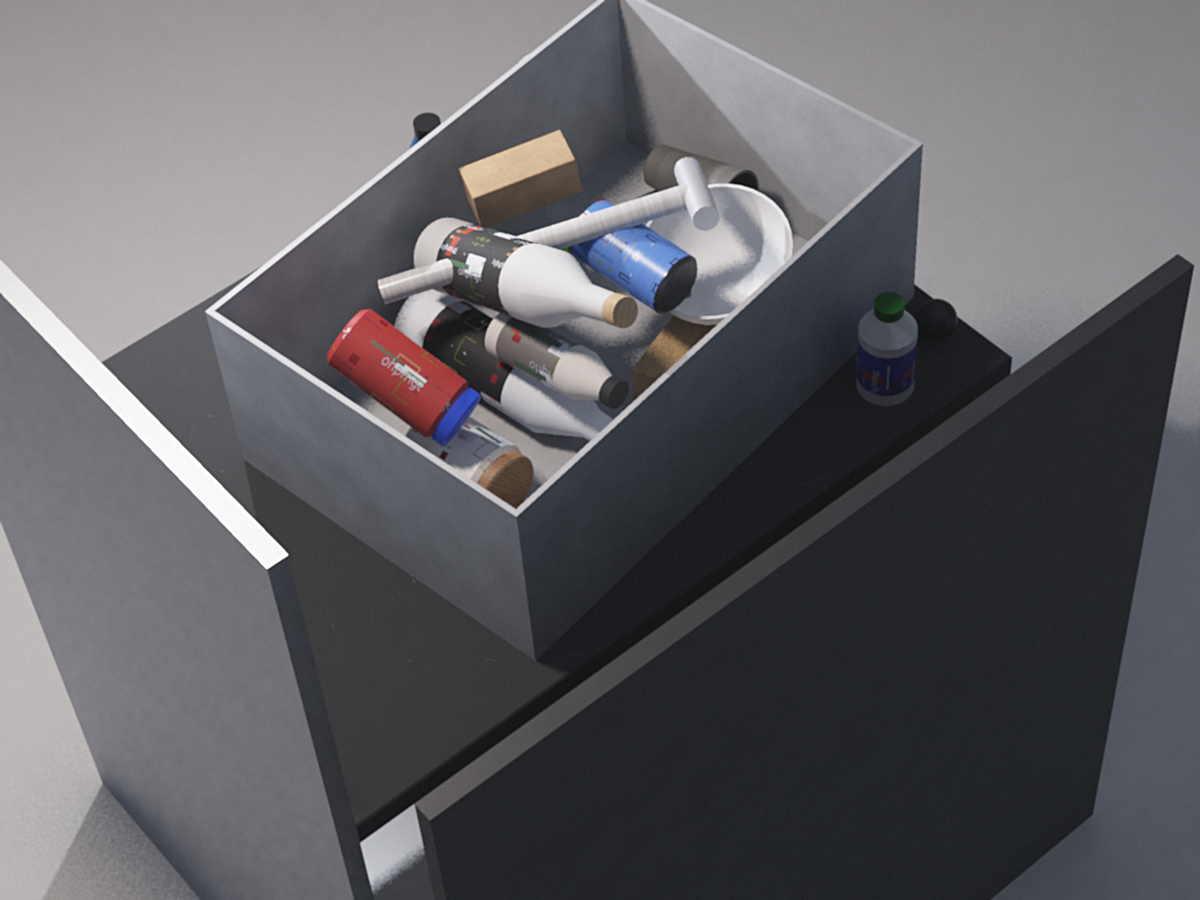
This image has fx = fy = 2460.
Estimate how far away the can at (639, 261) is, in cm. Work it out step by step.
Physical span ~ 10.2 cm
Endpoints: (602, 236), (688, 293)
Span in pixels = sqrt((688 - 602)**2 + (293 - 236)**2) = 103 px
Distance from the camera = focal length * physical span / span in pixels = 2460 * 10.2 / 103 = 243.6 cm
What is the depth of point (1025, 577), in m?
2.402
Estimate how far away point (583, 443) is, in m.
2.494
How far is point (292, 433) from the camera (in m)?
2.383
